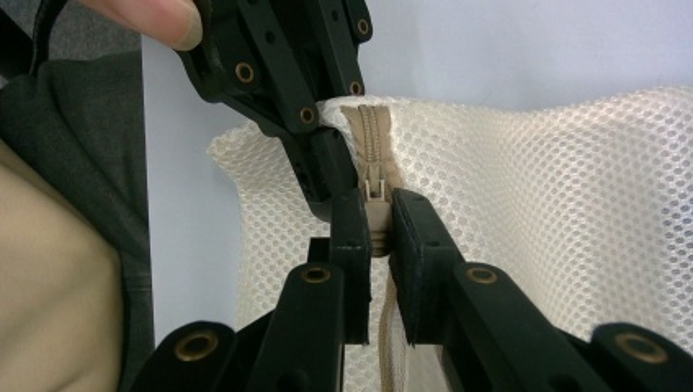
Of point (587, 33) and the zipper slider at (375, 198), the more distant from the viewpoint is point (587, 33).
